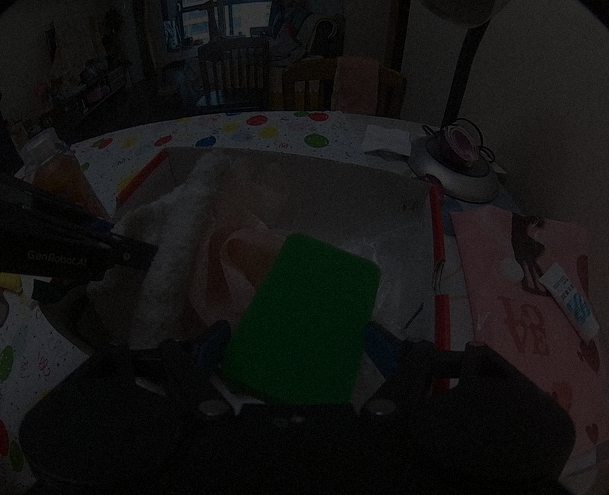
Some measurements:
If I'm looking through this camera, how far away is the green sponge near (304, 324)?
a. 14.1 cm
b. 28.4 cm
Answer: a.
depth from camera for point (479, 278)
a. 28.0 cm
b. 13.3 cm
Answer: a.
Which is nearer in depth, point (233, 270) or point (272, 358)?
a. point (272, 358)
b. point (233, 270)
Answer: a.
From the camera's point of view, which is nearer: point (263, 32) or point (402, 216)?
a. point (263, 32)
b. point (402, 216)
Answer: b.
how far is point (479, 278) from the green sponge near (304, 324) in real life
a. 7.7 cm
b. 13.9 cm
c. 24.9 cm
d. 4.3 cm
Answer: c.
